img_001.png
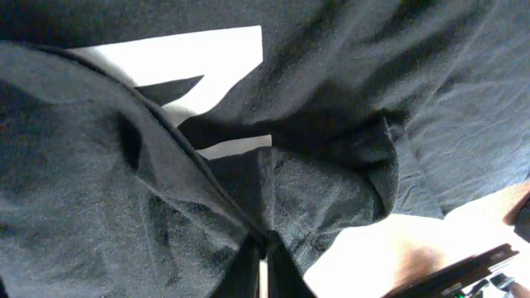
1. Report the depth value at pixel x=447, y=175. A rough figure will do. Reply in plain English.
The z-distance from the camera to pixel x=447, y=175 is 23 centimetres.
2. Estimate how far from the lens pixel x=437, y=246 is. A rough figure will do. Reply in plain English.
Pixel x=437, y=246 lies at roughly 33 centimetres from the camera.
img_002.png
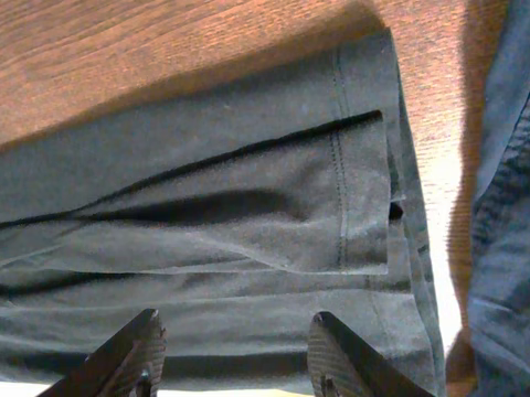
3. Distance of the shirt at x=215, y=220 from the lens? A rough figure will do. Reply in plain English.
Relative to the camera, the shirt at x=215, y=220 sits at a depth of 21 centimetres.
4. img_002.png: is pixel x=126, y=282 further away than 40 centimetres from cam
no
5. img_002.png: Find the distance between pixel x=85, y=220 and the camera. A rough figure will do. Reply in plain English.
From where the picture was taken, pixel x=85, y=220 is about 24 centimetres away.
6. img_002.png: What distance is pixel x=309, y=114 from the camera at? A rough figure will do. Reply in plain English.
The depth of pixel x=309, y=114 is 18 centimetres.
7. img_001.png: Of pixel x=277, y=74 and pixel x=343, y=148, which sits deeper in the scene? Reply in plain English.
Between pixel x=277, y=74 and pixel x=343, y=148, the greater distance from the camera belongs to pixel x=343, y=148.
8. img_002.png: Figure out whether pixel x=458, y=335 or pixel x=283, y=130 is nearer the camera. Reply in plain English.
Pixel x=283, y=130 and pixel x=458, y=335 differ in depth, and the closer of them is pixel x=283, y=130.
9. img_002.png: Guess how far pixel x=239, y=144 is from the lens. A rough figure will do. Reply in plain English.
The range from the camera to pixel x=239, y=144 is 20 centimetres.
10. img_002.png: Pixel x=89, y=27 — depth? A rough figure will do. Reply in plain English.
Pixel x=89, y=27 lies at roughly 19 centimetres from the camera.
